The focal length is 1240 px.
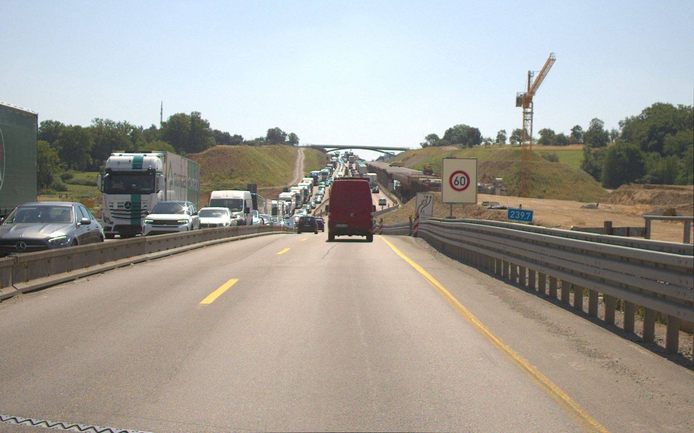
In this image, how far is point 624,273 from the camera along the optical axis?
15.4 metres

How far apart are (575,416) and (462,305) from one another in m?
9.23

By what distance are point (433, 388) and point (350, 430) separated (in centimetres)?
218

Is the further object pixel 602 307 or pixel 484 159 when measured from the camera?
pixel 484 159

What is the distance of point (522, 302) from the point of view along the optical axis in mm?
18882

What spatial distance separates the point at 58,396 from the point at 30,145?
2404cm

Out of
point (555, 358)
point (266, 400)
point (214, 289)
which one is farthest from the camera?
point (214, 289)

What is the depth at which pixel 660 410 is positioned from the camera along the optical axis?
9.35m

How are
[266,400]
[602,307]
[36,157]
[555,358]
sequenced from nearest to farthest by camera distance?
[266,400] → [555,358] → [602,307] → [36,157]

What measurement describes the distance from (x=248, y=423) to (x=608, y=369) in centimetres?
443

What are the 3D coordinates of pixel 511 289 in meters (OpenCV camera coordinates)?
(2.85, 1.32, 21.17)

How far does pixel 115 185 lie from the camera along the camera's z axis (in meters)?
56.4

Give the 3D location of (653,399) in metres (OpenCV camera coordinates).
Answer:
(2.45, 1.49, 9.85)

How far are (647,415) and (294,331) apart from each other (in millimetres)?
6123

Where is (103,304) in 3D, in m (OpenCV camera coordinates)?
(-3.39, 1.29, 17.40)

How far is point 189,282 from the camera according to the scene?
2189cm

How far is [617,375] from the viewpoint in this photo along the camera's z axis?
1130 centimetres

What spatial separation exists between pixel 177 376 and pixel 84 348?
222 centimetres

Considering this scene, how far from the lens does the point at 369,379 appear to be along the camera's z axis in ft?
35.1

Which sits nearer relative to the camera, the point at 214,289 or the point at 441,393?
the point at 441,393

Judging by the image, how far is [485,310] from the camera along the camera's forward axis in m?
17.8

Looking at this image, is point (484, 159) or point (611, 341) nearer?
point (611, 341)

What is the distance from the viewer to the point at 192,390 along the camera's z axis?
9956mm
